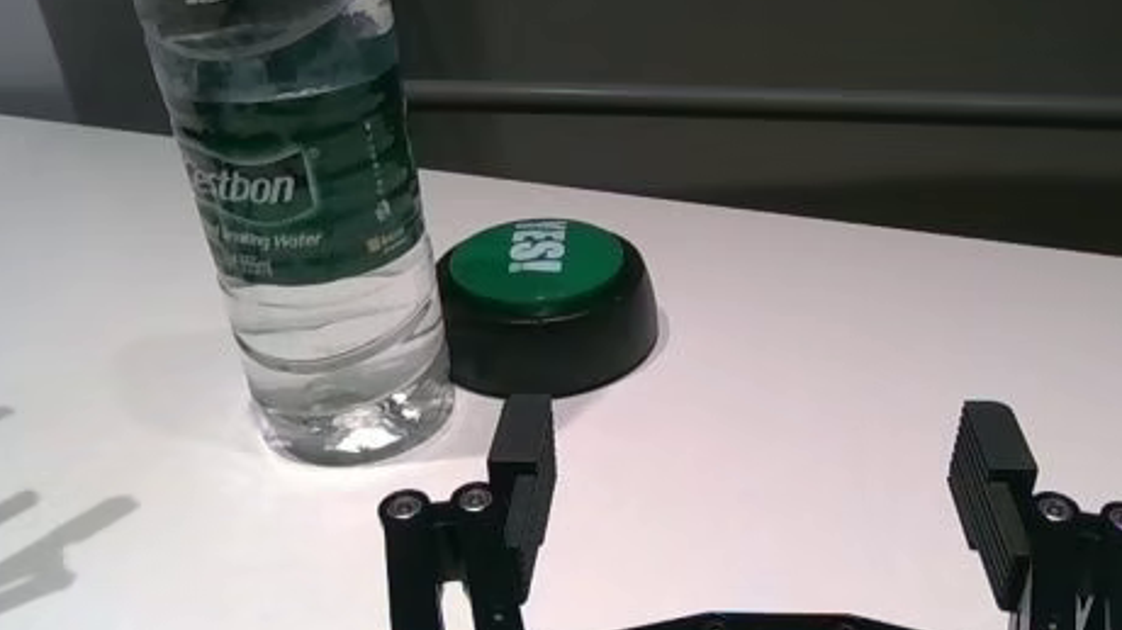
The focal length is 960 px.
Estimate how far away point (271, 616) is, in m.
0.257
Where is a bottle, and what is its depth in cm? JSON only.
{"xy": [285, 127], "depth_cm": 24.9}
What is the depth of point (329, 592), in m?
0.264
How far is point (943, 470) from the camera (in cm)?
30.9
